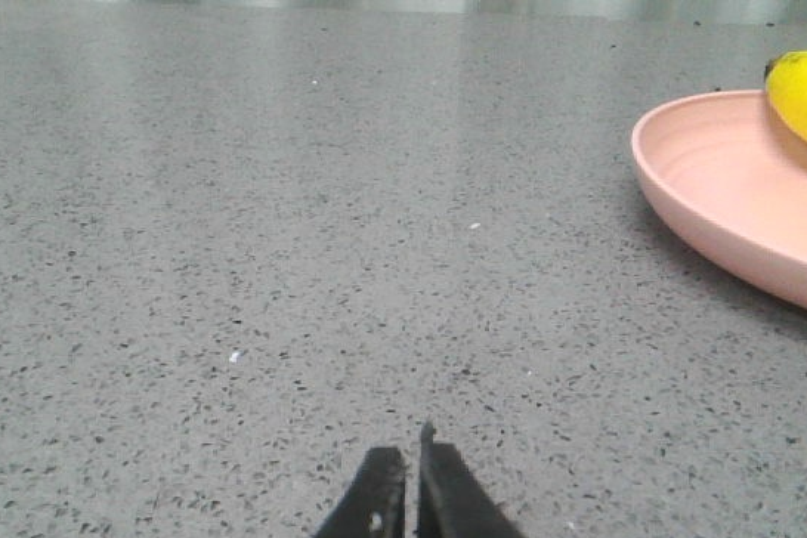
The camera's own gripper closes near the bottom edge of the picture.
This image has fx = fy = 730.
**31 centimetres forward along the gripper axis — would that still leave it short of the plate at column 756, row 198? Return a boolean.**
False

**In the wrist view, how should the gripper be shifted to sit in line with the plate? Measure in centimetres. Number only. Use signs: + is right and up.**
14.9, 1.3

